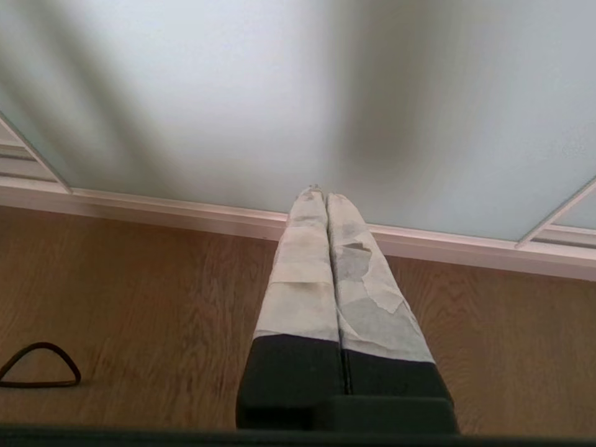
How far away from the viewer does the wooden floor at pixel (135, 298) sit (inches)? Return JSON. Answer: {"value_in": 28.1}
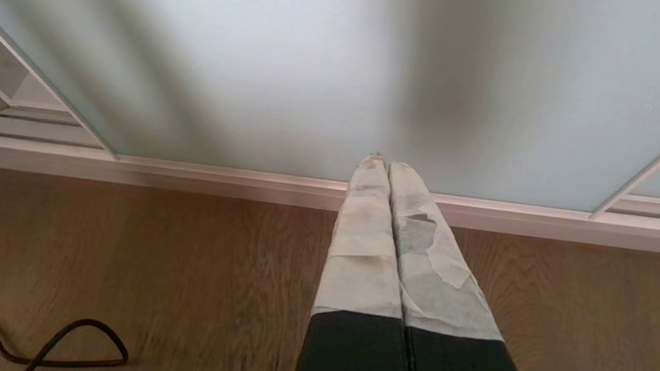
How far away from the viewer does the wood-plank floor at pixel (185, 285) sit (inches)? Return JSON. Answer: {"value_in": 28.3}
